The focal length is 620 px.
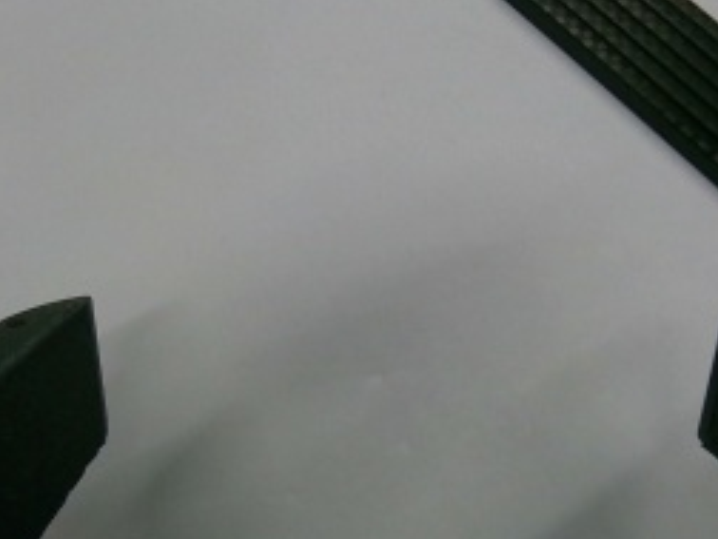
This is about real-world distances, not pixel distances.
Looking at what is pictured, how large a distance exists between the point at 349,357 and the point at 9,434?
0.064m

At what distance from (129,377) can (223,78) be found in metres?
0.077

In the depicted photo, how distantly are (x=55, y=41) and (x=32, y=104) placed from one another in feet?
0.069

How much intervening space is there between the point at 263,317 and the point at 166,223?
1.21 inches

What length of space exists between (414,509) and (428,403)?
0.019 metres

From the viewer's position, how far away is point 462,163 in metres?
0.141

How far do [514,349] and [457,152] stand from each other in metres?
0.048

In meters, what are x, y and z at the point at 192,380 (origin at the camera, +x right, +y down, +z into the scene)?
(-0.031, 0.021, 0.115)

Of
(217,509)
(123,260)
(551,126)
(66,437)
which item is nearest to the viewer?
(66,437)

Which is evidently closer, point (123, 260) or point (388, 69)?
point (123, 260)

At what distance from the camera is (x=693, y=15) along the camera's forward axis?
6.34 inches

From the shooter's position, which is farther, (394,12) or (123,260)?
(394,12)

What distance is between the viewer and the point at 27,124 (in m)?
0.142

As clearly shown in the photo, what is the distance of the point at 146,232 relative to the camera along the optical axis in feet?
0.425

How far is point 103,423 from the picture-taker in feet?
0.277

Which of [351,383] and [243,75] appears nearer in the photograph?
[351,383]

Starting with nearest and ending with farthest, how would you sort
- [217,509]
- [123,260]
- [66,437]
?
[66,437] → [217,509] → [123,260]

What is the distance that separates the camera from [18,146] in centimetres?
13.9

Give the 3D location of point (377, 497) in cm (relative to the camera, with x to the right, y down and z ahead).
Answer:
(0.3, 3.9, 10.6)

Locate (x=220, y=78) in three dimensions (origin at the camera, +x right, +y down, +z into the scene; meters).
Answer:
(-0.034, -0.046, 0.151)

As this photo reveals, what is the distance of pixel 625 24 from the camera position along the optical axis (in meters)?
0.158

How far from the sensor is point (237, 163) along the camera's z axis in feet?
0.455

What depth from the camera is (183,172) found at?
13.7cm
